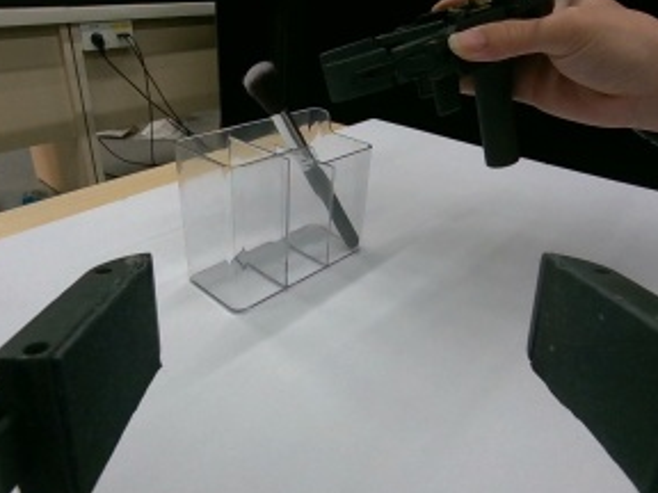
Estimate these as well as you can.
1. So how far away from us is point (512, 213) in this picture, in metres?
0.477 metres.
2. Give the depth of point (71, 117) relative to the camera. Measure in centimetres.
159.3 centimetres.
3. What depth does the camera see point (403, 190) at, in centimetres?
51.0 centimetres.
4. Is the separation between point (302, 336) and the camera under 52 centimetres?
Yes.
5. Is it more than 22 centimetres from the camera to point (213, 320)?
Yes.
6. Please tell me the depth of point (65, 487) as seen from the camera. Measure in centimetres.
6.7 centimetres.
